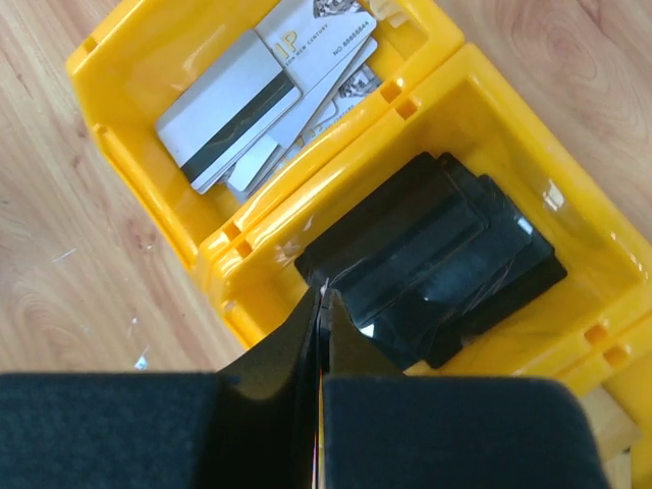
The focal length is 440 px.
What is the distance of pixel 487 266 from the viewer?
0.728ft

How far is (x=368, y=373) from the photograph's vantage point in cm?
7.8

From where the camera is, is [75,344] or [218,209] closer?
[218,209]

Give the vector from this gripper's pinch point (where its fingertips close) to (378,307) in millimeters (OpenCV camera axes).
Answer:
(29, 15, 86)

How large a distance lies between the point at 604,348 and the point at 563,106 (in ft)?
0.44

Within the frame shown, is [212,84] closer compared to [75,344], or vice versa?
[212,84]

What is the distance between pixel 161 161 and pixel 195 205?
0.03 m

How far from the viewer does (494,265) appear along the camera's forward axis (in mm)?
221

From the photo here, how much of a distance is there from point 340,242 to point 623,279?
13.4 centimetres

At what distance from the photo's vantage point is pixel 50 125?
30.9 cm

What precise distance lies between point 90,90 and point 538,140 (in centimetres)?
21.0

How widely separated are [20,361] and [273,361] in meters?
0.33

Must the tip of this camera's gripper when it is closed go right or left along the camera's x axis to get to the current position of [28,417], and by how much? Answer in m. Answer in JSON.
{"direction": "left", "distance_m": 0.021}

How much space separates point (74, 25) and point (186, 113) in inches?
4.59

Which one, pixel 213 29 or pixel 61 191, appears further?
pixel 61 191

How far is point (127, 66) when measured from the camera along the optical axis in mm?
224

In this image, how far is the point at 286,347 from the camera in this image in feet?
0.30

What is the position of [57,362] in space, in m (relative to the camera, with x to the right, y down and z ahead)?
(-0.191, 0.084, 0.317)

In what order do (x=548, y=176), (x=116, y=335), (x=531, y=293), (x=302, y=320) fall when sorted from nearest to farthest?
(x=302, y=320) < (x=548, y=176) < (x=531, y=293) < (x=116, y=335)

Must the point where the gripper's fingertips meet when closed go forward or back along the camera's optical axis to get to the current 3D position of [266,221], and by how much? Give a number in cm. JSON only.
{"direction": "forward", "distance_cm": 3.8}

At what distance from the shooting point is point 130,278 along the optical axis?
0.977 ft

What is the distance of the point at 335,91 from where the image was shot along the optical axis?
243 millimetres

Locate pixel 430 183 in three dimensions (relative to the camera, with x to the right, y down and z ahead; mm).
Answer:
(56, -32, 231)

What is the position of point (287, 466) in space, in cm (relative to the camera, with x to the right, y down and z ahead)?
(-0.5, 3.1, 6.2)

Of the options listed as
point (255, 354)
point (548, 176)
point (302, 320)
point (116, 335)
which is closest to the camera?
point (255, 354)

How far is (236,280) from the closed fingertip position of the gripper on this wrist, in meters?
0.07

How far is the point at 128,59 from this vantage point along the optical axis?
22.0cm
